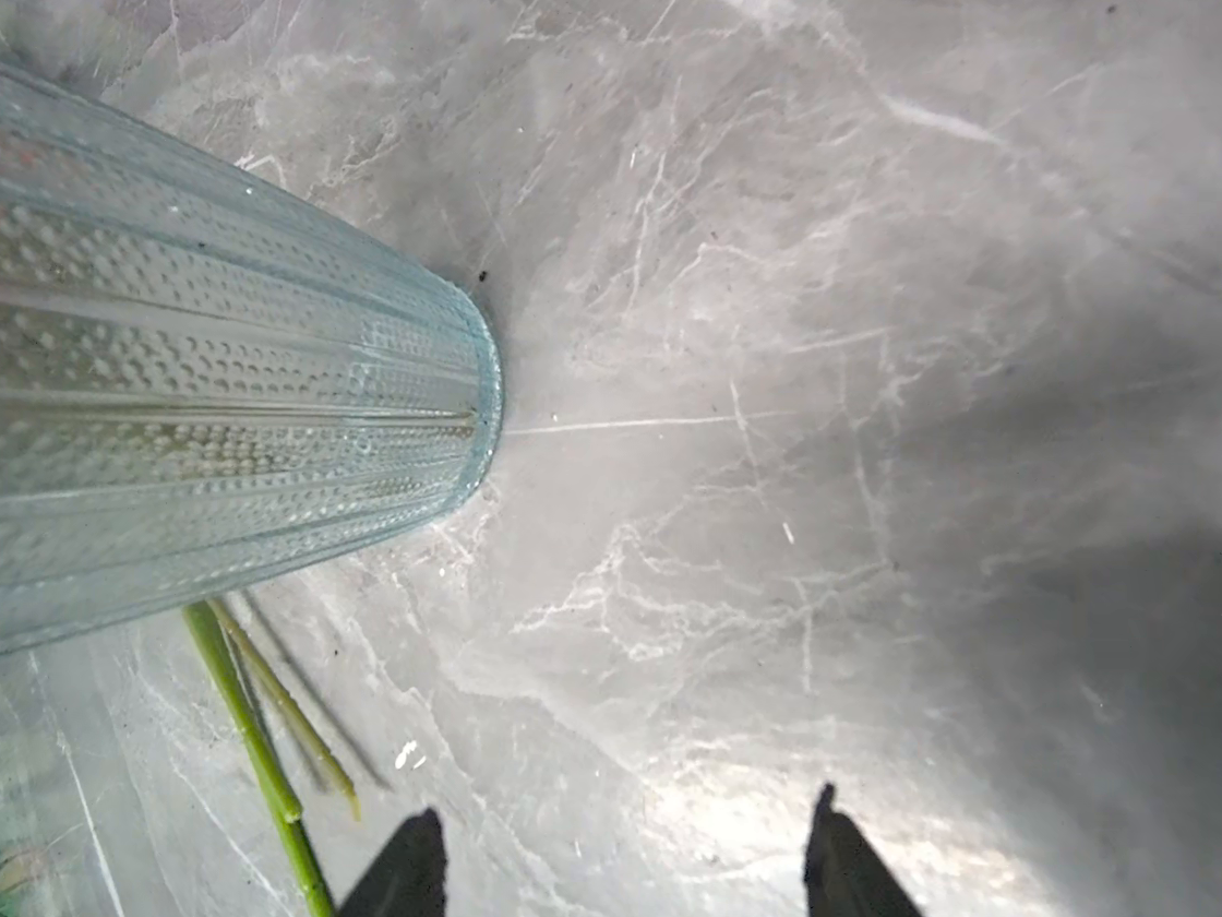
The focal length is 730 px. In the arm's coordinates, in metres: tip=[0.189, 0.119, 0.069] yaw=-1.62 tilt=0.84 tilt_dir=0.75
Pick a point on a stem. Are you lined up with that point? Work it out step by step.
Stem: at (239, 638)
Where the gripper would land if it went straight down: (806, 728)
Gap right in the image ≈ -0.217 m
Gap up in the image ≈ -0.007 m (measured in the arm's xy plane; from this camera angle, the point appears above the landing spot)
Image right, in the arm's axes = (cos(yaw), sin(yaw)) = (cos(-1.62), sin(-1.62)) = (-0.049, -0.999)
Image up, in the arm's axes = (-sin(yaw), cos(yaw)) = (0.999, -0.049)
Move = gap right × image right + gap up × image up = -0.217 × (-0.049, -0.999) + (-0.007) × (0.999, -0.049) = (0.004, 0.217) m
Target = tip + move = (0.189, 0.119) + (0.004, 0.217) = (0.193, 0.336) m
Distance to move = √(0.004² + 0.217²) = 0.217 m
Lined up (within 0.02 m)? 0.217 ≥ 0.02, so no
